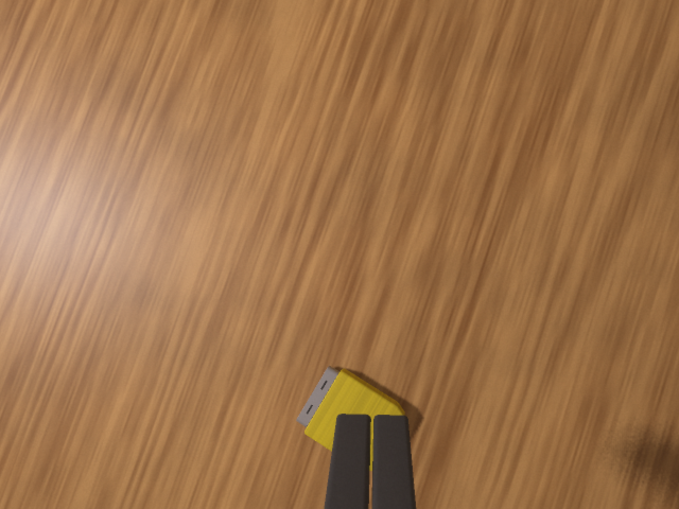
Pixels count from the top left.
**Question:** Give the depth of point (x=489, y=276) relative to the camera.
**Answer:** 26.6 centimetres or so.

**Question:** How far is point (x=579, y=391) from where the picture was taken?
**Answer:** Point (x=579, y=391) sits about 25.3 centimetres away.

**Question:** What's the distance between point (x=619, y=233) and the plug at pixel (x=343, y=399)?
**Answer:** That's roughly 17.6 centimetres.

